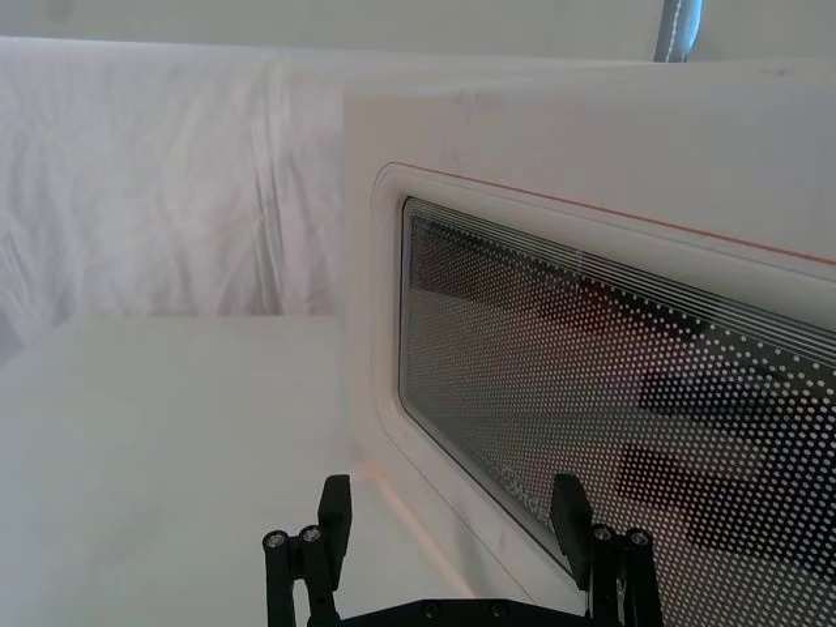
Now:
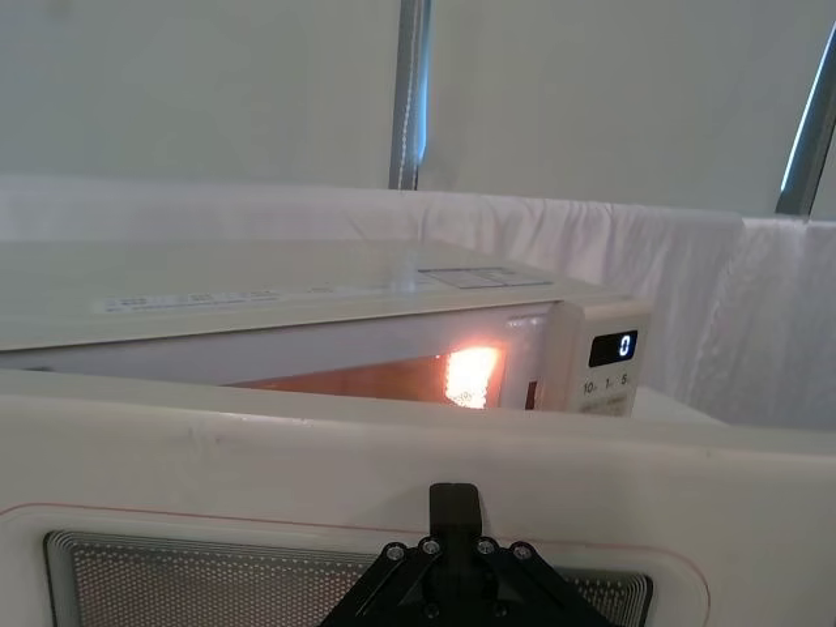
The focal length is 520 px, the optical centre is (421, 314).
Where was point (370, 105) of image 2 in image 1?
out of view
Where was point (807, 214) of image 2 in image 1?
out of view
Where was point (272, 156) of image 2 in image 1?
[538, 49]
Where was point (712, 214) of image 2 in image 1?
out of view
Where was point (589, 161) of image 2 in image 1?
out of view
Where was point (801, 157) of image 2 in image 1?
out of view
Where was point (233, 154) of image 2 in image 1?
[503, 49]
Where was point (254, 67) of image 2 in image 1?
out of view
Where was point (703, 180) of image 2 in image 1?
out of view
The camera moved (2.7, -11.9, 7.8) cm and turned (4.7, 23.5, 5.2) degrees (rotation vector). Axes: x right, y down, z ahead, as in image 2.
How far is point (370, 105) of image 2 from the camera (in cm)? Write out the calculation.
Match in image 1: out of view, so can't triangulate
Depth ≈ 86.5 cm
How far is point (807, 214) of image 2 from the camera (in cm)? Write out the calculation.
Match in image 1: out of view, so can't triangulate
Depth ≈ 169.0 cm
